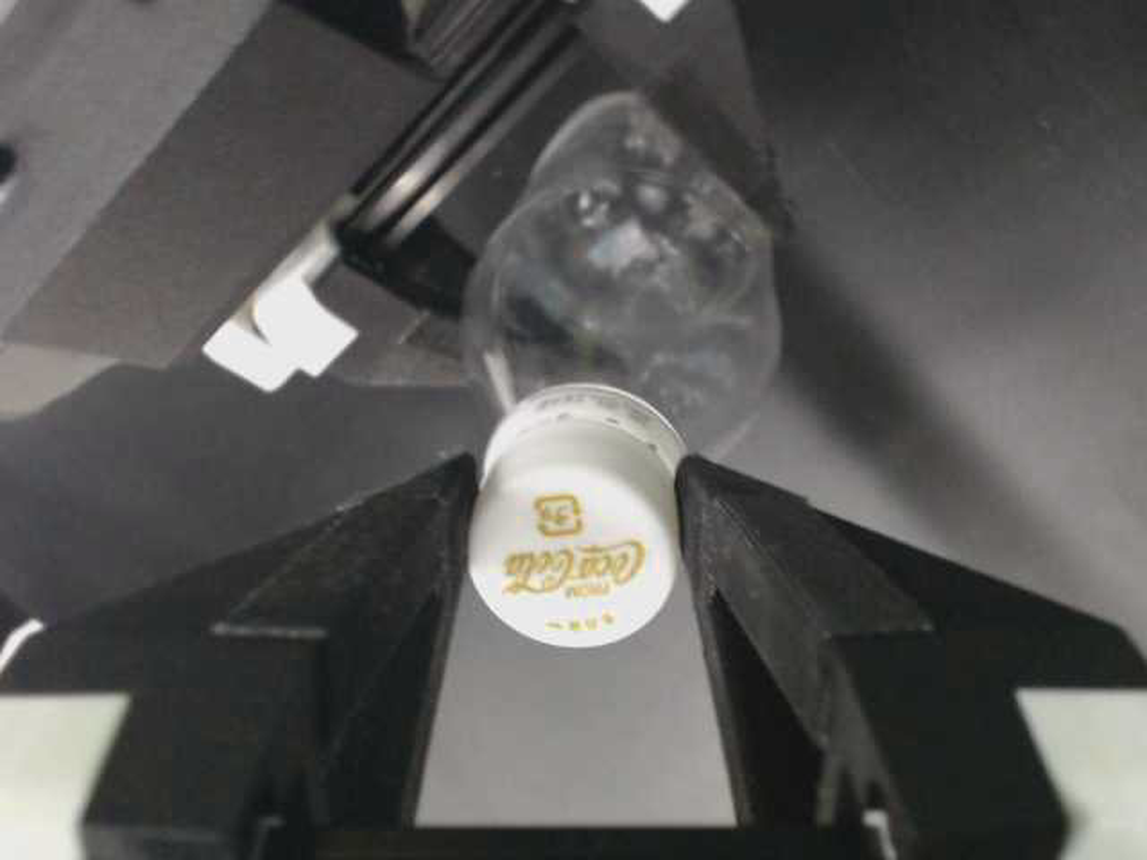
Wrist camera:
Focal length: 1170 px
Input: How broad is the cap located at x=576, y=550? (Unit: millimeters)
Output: 28
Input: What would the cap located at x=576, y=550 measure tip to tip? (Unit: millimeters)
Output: 39
